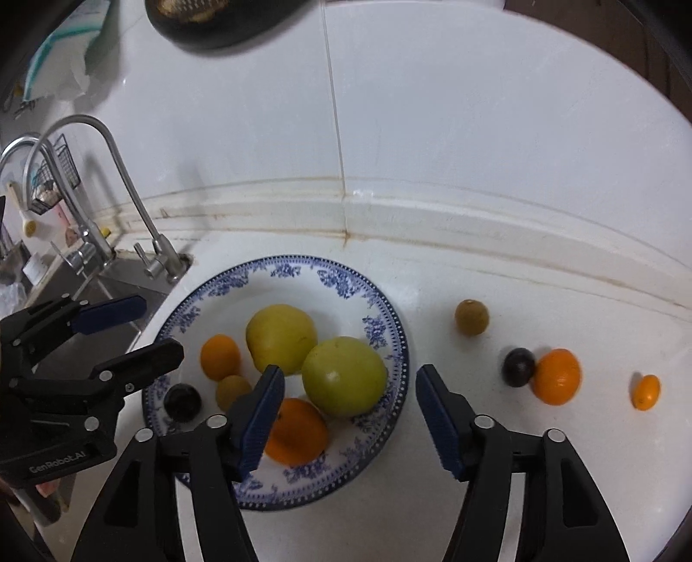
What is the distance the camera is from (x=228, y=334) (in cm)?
20.8

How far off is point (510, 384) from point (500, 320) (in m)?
0.061

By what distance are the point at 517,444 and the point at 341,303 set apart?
0.169 m

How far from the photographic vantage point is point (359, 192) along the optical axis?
0.850 feet

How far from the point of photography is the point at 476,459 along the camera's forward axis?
6.0cm

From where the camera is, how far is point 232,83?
0.608 feet

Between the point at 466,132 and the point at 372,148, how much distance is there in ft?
0.288

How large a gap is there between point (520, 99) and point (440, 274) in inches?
7.15

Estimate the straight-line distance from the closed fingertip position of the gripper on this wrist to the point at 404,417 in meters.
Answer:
0.060

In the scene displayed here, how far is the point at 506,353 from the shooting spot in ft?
0.584

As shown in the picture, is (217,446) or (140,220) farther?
(140,220)

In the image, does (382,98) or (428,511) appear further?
(382,98)

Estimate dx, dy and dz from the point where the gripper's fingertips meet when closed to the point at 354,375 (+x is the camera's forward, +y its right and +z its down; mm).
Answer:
(8, 1, 4)

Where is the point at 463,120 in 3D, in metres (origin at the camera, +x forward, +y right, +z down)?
(0.174, 0.096, -0.149)

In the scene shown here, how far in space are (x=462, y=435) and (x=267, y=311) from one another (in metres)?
0.136

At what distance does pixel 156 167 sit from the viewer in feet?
0.942

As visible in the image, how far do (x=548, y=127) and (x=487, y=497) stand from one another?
259 millimetres

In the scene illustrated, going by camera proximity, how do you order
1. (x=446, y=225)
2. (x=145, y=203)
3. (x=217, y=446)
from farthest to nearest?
(x=145, y=203) > (x=446, y=225) > (x=217, y=446)

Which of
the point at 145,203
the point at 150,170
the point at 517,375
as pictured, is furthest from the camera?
the point at 145,203

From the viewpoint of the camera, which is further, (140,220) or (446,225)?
(140,220)

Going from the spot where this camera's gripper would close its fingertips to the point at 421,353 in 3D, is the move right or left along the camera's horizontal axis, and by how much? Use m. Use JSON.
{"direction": "right", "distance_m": 0.051}

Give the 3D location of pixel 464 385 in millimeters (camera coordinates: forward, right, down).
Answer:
(167, 80, 61)

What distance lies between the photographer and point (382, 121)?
19.7 centimetres

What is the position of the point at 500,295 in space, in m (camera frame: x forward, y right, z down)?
(0.216, 0.137, -0.002)

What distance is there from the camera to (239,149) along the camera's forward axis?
0.249 metres

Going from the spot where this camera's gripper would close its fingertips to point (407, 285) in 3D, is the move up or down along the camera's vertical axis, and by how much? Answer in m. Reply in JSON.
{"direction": "up", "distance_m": 0.047}

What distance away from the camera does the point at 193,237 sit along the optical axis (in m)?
0.333
